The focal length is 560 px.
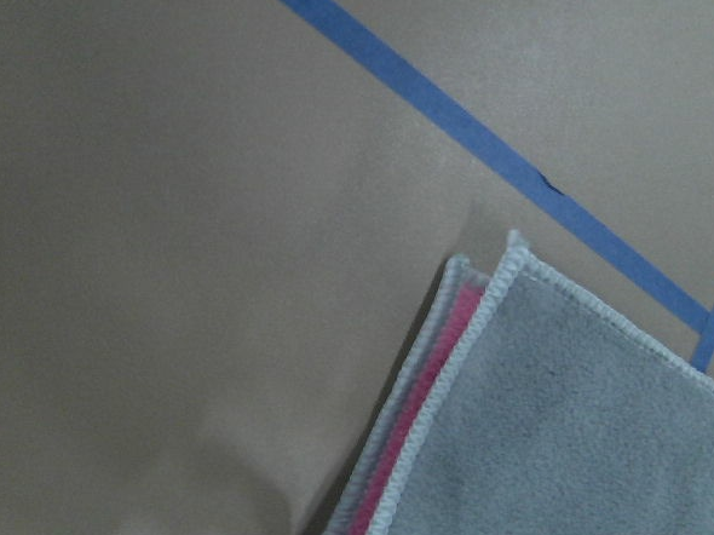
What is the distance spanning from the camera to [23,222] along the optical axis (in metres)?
0.139

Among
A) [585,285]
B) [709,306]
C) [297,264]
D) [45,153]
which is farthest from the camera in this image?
[709,306]

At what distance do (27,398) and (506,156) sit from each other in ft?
0.511

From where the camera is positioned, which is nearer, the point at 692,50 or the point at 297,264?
the point at 297,264

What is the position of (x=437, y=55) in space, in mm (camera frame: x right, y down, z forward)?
(25, -67, 177)

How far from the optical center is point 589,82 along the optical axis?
198 millimetres

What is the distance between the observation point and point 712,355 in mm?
222

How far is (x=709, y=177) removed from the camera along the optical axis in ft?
0.723

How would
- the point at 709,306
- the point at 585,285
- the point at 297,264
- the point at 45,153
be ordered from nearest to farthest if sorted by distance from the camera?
the point at 45,153
the point at 297,264
the point at 585,285
the point at 709,306

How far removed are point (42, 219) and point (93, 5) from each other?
0.056 m

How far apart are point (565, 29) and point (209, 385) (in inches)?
6.53

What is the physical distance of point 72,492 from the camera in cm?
14.3

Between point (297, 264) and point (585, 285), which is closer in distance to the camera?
point (297, 264)

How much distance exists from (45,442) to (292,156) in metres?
0.099

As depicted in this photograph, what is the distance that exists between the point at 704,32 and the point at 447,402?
17.8 cm

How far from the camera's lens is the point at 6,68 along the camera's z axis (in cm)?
13.7

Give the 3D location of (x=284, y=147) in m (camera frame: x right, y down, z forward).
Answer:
(-0.021, -0.034, 0.161)

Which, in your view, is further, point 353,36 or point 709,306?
point 709,306

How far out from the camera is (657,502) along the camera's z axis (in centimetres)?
20.9

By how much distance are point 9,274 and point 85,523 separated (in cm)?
6.7

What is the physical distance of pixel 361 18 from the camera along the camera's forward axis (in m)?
0.168

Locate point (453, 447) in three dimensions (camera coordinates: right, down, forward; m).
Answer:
(0.030, 0.057, 0.177)

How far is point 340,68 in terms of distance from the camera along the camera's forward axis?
0.545 ft
